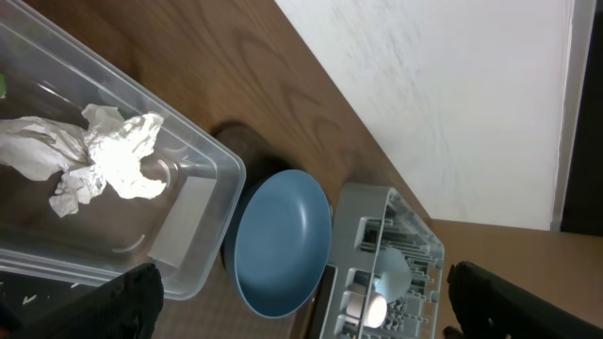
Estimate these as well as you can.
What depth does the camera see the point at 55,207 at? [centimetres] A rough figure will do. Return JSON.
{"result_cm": 25}

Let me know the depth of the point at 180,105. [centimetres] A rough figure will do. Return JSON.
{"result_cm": 35}

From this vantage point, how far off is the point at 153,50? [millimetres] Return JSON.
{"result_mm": 323}

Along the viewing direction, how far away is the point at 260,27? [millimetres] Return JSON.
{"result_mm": 446}

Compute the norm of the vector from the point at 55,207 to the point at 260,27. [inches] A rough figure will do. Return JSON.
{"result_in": 13}

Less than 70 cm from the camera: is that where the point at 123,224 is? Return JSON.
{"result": true}

